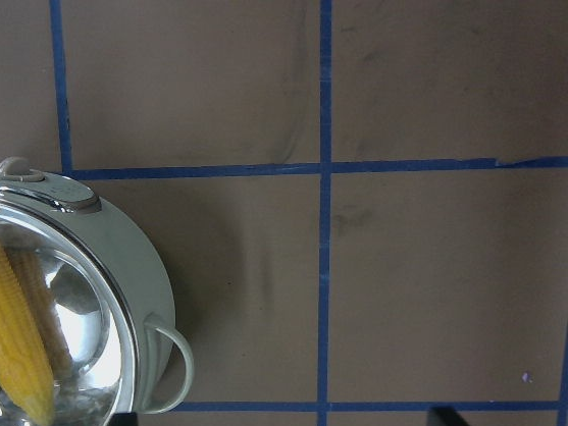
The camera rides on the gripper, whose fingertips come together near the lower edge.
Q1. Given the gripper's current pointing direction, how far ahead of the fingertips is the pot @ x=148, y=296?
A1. 8.0 inches

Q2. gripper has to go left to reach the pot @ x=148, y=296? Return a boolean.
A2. true

